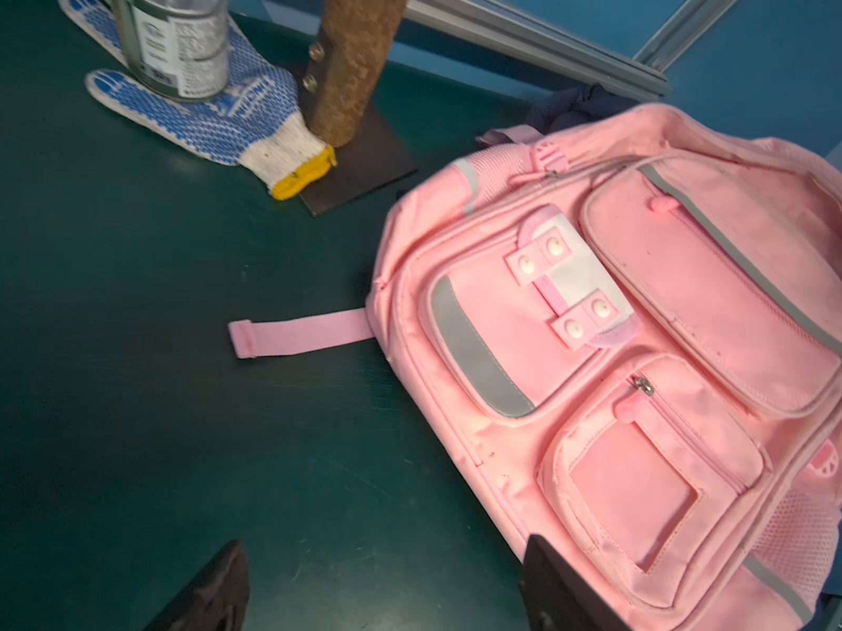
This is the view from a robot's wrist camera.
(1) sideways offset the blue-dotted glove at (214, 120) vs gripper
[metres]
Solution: Left 0.129 metres
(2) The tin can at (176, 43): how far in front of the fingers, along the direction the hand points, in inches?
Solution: 8.6 inches
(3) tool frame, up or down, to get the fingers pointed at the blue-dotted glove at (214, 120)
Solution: Up
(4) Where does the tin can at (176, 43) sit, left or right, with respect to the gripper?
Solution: Left
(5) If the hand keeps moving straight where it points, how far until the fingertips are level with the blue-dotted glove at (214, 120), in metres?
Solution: 0.241 metres
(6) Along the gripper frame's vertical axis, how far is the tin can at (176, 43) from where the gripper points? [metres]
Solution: Up 0.141 metres
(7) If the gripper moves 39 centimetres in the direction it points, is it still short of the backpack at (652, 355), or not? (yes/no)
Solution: No
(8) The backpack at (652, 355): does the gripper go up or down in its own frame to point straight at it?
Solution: Down
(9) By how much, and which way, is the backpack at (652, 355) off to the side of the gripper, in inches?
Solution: Right 7.9 inches
